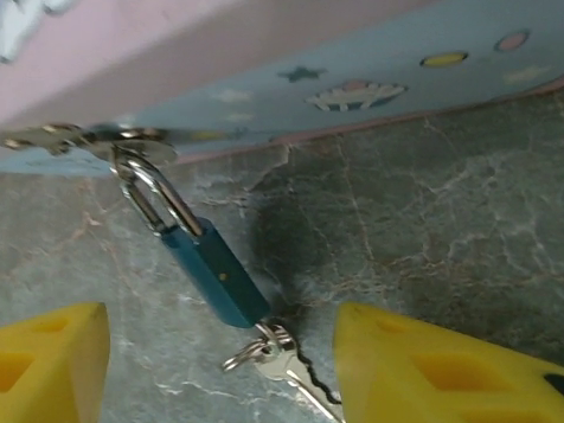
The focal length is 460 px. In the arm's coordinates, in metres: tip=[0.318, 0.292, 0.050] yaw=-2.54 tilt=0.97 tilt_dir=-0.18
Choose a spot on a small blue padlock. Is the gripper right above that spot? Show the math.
Small blue padlock: at (218, 273)
Going straight down, the gripper lands at: (315, 305)
Offset right in the picture ≈ -0.007 m
Offset up in the picture ≈ 0.010 m
Picture right, in the arm's axes = (cos(yaw), sin(yaw)) = (cos(-2.54), sin(-2.54)) = (-0.824, -0.566)
Picture up, in the arm's axes = (-sin(yaw), cos(yaw)) = (0.566, -0.824)
Move = offset right · picture right + offset up · picture up = -0.007 · (-0.824, -0.566) + 0.010 · (0.566, -0.824) = (0.011, -0.004) m
Target = tip + move = (0.318, 0.292) + (0.011, -0.004) = (0.329, 0.288) m
Length of the move = √(0.011² + (-0.004)²) = 0.012 m
Lined up (within 0.02 m)? 0.012 < 0.02, so yes
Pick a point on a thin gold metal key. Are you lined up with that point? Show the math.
Thin gold metal key: at (296, 376)
Going straight down, the gripper lands at: (315, 305)
Offset right in the picture ≈ -0.007 m
Offset up in the picture ≈ -0.018 m
Picture right, in the arm's axes = (cos(yaw), sin(yaw)) = (cos(-2.54), sin(-2.54)) = (-0.824, -0.566)
Picture up, in the arm's axes = (-sin(yaw), cos(yaw)) = (0.566, -0.824)
Move = offset right · picture right + offset up · picture up = -0.007 · (-0.824, -0.566) + (-0.018) · (0.566, -0.824) = (-0.004, 0.019) m
Target = tip + move = (0.318, 0.292) + (-0.004, 0.019) = (0.314, 0.311) m
Length of the move = √((-0.004)² + 0.019²) = 0.019 m
Lined up (within 0.02 m)? 0.019 < 0.02, so yes
